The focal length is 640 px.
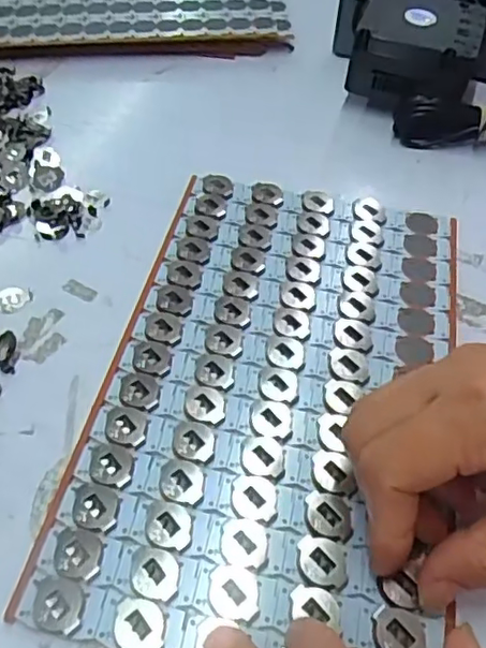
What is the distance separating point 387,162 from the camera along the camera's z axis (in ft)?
1.315

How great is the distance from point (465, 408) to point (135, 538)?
13.3 centimetres

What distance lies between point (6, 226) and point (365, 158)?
22.3 centimetres

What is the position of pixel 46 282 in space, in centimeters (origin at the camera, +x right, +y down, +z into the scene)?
(-10.3, -2.2, 33.3)

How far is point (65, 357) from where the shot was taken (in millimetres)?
306

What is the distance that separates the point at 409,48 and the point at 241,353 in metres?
0.225

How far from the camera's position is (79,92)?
0.445 metres

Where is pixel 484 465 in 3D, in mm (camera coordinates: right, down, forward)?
(77, 45, 208)

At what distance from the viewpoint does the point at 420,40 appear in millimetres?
385

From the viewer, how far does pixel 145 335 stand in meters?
0.308

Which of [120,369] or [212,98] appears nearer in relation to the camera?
[120,369]

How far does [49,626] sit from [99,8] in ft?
1.442

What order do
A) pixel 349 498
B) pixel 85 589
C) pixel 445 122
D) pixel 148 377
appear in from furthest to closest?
1. pixel 445 122
2. pixel 148 377
3. pixel 349 498
4. pixel 85 589

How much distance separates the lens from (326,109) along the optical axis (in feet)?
1.431

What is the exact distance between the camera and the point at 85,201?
0.368 metres

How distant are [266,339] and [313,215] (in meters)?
0.092

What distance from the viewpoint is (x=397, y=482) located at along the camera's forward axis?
218 millimetres

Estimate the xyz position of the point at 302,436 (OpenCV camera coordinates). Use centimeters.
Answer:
(2.6, 4.8, 28.1)

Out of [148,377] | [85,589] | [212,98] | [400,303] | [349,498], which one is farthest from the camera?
[212,98]

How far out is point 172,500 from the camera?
25.9cm

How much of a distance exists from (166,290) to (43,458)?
0.101 metres

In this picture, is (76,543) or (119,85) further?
(119,85)

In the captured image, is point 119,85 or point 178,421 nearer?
point 178,421
